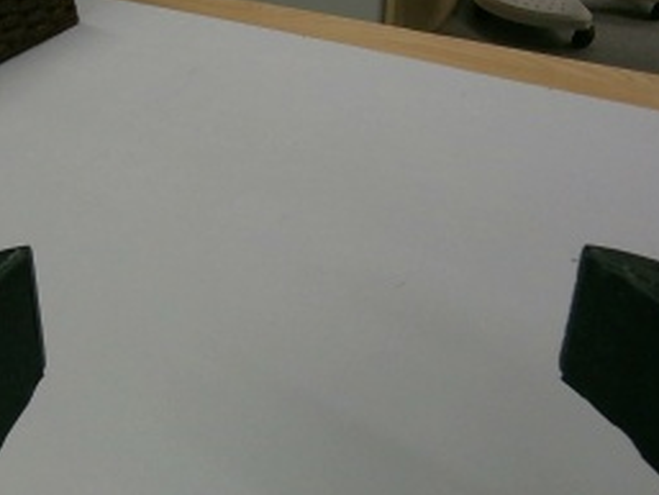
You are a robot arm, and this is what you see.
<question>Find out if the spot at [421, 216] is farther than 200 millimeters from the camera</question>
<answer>Yes.</answer>
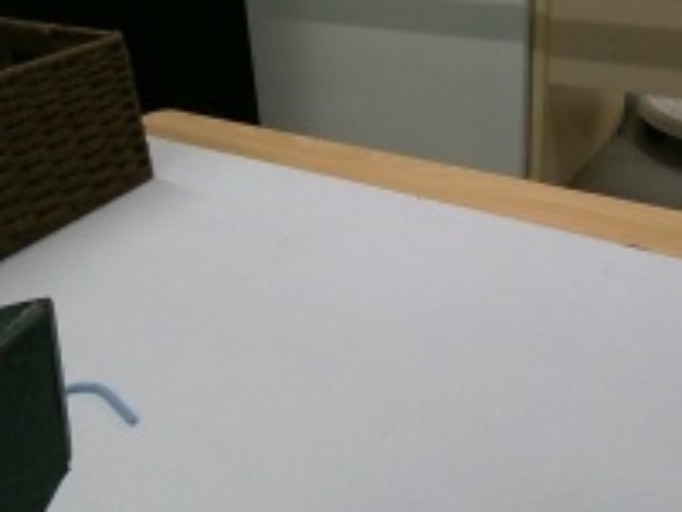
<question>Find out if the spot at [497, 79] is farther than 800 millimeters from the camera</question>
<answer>Yes.</answer>
